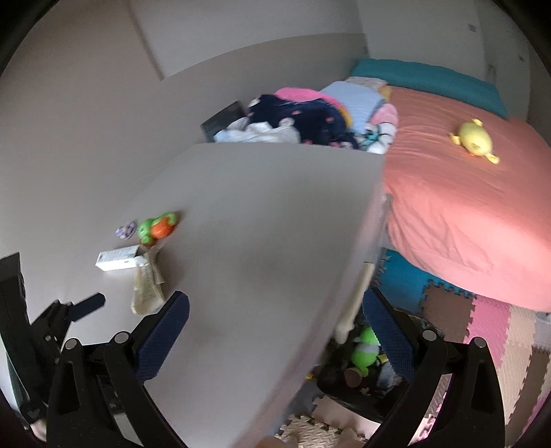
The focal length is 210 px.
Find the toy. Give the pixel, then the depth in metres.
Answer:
(157,227), 0.294 metres

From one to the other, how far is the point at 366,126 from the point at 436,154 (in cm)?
31.9

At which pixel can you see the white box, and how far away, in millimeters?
(118, 258), 272 millimeters

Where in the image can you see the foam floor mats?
[489, 327]

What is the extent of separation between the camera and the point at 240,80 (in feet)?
1.874

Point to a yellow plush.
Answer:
[475,141]

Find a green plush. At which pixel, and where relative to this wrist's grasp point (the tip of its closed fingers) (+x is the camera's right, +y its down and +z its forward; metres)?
[364, 351], offset (0.339, 0.414, 0.534)

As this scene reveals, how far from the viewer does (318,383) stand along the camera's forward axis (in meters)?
0.522

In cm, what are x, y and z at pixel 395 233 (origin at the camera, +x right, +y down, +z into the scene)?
(46.1, 0.1, 72.3)

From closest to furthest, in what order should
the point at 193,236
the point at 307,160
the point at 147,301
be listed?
the point at 147,301
the point at 193,236
the point at 307,160

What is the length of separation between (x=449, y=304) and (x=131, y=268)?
1.137 meters

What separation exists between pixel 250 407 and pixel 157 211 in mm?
364

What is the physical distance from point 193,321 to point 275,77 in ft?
2.891

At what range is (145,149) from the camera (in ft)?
1.373

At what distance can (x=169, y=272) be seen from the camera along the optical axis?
257 millimetres

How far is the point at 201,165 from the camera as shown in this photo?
1.391ft

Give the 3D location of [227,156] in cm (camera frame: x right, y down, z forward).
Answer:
(-10.0, -15.9, 41.1)

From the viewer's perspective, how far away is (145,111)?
38.0 cm

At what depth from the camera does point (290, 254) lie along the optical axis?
8.84 inches

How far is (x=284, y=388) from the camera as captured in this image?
15.2 centimetres

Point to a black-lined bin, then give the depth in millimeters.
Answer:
[361, 375], 609 millimeters

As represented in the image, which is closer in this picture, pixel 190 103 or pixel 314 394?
pixel 190 103

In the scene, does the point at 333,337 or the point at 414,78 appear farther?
the point at 414,78
